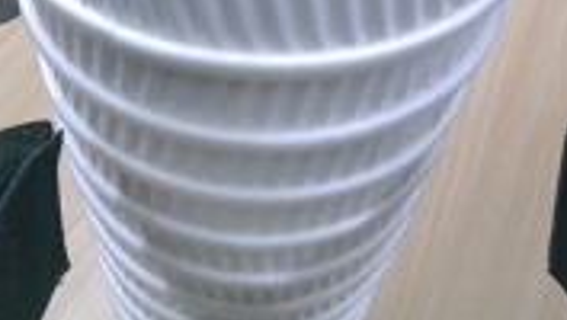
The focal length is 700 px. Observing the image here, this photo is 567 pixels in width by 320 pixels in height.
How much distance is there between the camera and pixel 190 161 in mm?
106

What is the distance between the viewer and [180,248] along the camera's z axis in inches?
5.03

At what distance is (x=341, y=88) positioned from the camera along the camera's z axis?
0.309 feet

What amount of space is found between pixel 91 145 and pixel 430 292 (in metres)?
0.284

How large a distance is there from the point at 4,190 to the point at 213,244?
49 mm

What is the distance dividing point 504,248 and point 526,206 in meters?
0.034

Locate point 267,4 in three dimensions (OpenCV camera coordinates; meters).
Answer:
(-0.002, -0.019, 0.082)

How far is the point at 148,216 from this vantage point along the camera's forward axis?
0.123 m

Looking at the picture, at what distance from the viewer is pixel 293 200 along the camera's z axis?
0.372 feet

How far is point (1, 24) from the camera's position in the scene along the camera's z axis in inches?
17.18

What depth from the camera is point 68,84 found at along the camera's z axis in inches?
3.61

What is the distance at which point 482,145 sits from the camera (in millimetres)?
420

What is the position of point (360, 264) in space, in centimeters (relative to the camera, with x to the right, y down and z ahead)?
(1.5, 2.1, 14.4)

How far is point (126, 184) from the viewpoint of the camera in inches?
4.31

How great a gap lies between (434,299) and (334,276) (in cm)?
23.1

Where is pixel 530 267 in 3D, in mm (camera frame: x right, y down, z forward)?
(129, 56, 376)
